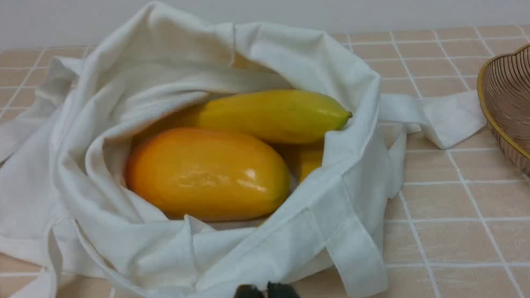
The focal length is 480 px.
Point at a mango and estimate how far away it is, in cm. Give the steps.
Location: (211, 186)
Endpoints: (125, 167), (290, 183)
Size in pixels = sqrt((290 - 125)**2 + (183 - 167)**2) = 166 px
Real size ~ 9.9 cm
Distance = focal length * real size / size in pixels = 480 * 9.9 / 166 = 28.6 cm
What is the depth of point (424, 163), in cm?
36.4
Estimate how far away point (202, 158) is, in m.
0.28
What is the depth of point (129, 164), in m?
0.29
